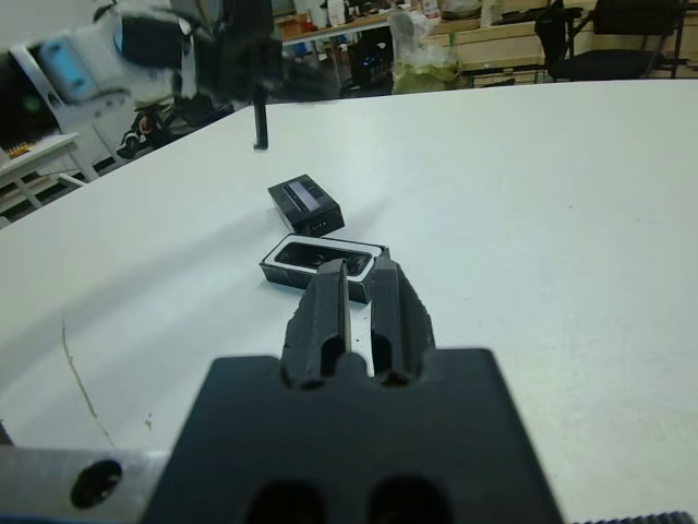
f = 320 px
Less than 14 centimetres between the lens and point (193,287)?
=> no
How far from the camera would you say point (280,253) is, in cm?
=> 28.6 centimetres
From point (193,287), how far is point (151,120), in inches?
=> 92.4 inches
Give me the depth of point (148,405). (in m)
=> 0.219 metres
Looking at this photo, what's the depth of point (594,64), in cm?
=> 168.6 centimetres
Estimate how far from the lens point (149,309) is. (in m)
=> 0.301 metres
